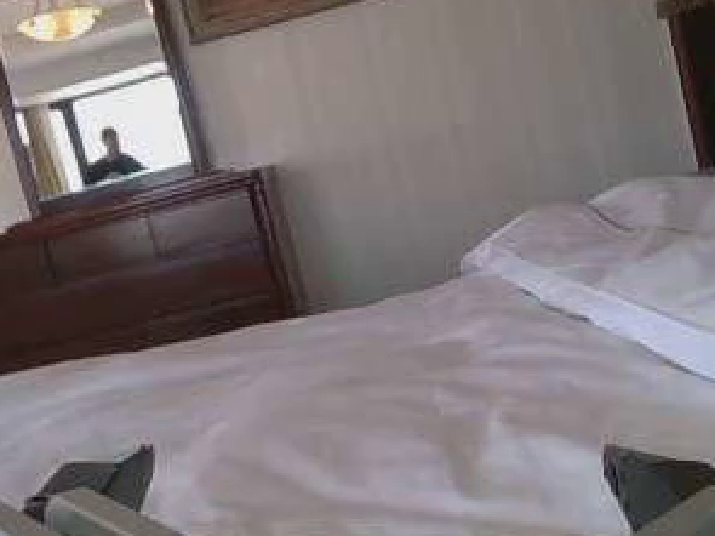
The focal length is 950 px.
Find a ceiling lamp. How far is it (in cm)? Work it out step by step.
Pixel: (59, 20)
Opposite edges: (34, 2), (86, 32)
Apparent size = √((86 - 34)² + (32 - 2)²) = 60 px
Physical size ≈ 22.2 cm
Distance from the camera = focal length × physical size / apparent size = 950 × 22.2 / 60 = 351.5 cm
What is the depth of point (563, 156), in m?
3.537
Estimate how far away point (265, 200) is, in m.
3.116
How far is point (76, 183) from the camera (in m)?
3.558
